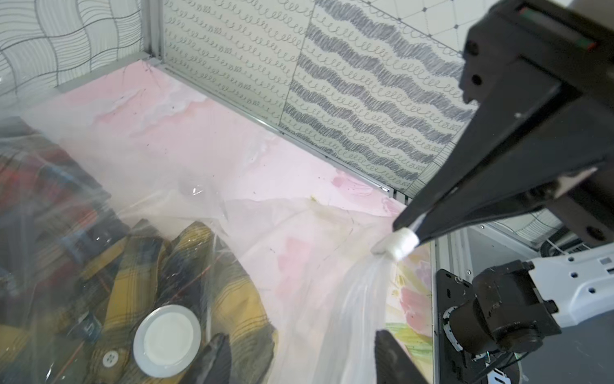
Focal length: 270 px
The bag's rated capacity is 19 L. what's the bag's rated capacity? The bag is rated for 19 L.
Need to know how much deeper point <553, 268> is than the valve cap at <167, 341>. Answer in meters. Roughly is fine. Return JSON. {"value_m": 0.10}
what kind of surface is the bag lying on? It's lying on a pink surface with a floral print.
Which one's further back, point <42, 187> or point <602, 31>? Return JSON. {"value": "point <42, 187>"}
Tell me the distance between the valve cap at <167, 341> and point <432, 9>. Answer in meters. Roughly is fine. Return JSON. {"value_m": 0.56}
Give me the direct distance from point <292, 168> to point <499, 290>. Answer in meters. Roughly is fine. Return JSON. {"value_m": 0.37}
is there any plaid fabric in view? Yes, there is plaid fabric inside the bag.
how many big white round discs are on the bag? There is one big white round disc on the bag.
